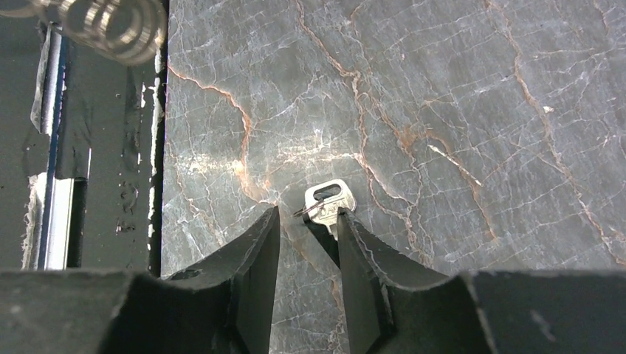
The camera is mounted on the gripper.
Question: Which is at less depth: the spot at pixel column 92, row 252 or the spot at pixel column 587, row 340? Use a full sentence.
Answer: In the depth comparison of the spot at pixel column 92, row 252 and the spot at pixel column 587, row 340, the closer one is the spot at pixel column 587, row 340.

Question: I'd like the distance from the camera to the spot at pixel column 421, row 229. A rough figure will do. Use a full sentence.
Answer: Judging by eye, the spot at pixel column 421, row 229 is 16 cm from the camera.

Question: Relative to the camera, is the spot at pixel column 107, row 77 nearer than the spot at pixel column 435, row 217?
Answer: No

Question: Please tell me the depth of the spot at pixel column 177, row 160 as seen from the camera. A rough figure will do. Use a full sentence.
Answer: In camera coordinates, the spot at pixel column 177, row 160 has a depth of 18 cm.

Question: Distance between the spot at pixel column 92, row 252 and the spot at pixel column 177, row 160 please
A rough figure will do. Use a full sentence.
Answer: The real-world distance between the spot at pixel column 92, row 252 and the spot at pixel column 177, row 160 is approximately 7 cm.

Question: At what distance from the camera does the spot at pixel column 91, row 95 appear? A rough figure will do. Use a full sentence.
Answer: From where the picture was taken, the spot at pixel column 91, row 95 is about 19 cm away.

